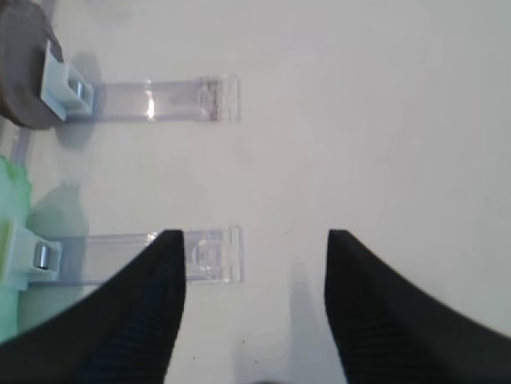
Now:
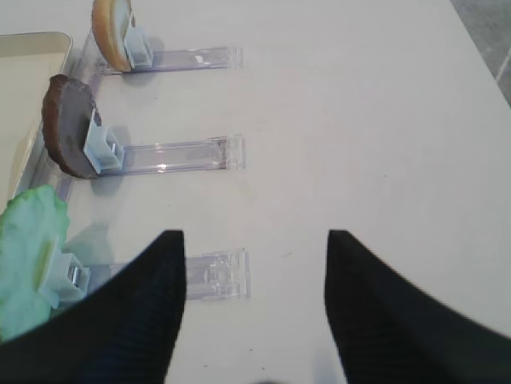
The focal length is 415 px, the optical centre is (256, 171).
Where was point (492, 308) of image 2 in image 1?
[505, 304]
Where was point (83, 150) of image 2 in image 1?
[39, 97]
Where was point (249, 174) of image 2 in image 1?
[245, 129]
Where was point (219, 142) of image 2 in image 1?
[209, 84]
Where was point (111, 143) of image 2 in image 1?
[75, 84]
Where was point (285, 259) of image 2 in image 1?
[285, 238]
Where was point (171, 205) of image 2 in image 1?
[153, 164]
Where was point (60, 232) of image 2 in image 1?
[19, 206]
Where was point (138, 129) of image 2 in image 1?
[110, 59]
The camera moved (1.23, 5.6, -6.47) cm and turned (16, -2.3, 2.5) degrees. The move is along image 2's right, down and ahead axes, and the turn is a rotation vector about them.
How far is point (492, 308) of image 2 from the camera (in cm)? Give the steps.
Same point in image 1: (505, 304)
Lens distortion: small
Corrected for the turn = (505, 304) rotated by (-16, 2.3, -2.5) degrees = (576, 441)
Disparity in y = 441 - 308 = 133 px
Pixels from centre = 441 - 171 = 270 px
Depth = (focal length * move down - pixels from centre * move ahead) / disparity = (415 * 5.6 - 270 * (-6.47)) / 133 = (2324 - (-1746.9)) / 133 = 4070.9 / 133 = 30.6 cm
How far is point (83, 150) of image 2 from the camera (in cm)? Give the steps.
Same point in image 1: (39, 97)
Lens distortion: small
Corrected for the turn = (39, 97) rotated by (-16, 2.3, -2.5) degrees = (61, 223)
Disparity in y = 223 - 150 = 73 px
Pixels from centre = 223 - 171 = 52 px
Depth = (focal length * move down - pixels from centre * move ahead) / disparity = (415 * 5.6 - 52 * (-6.47)) / 73 = (2324 - (-336.44)) / 73 = 2660.44 / 73 = 36.4 cm
